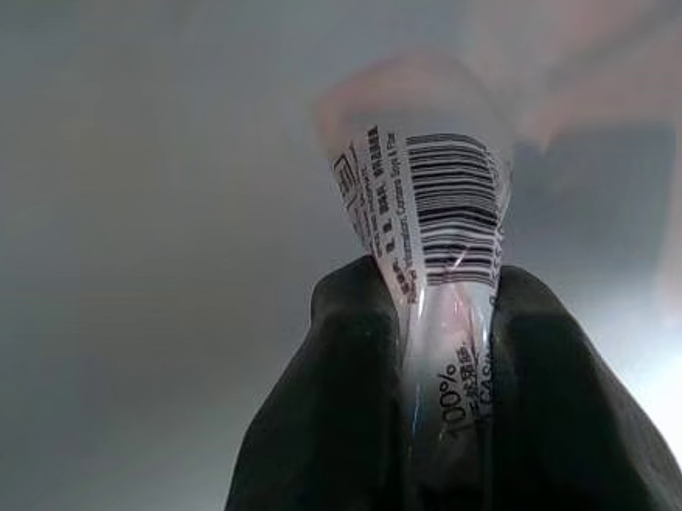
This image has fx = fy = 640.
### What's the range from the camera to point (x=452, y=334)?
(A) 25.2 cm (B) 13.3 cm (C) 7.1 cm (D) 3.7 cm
(C)

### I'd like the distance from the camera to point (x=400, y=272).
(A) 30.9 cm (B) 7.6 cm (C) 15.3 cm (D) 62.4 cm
(B)

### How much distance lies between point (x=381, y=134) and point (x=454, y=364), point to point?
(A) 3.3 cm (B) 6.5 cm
(A)

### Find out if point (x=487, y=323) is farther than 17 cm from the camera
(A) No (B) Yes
(A)

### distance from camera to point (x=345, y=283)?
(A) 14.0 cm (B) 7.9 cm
(B)

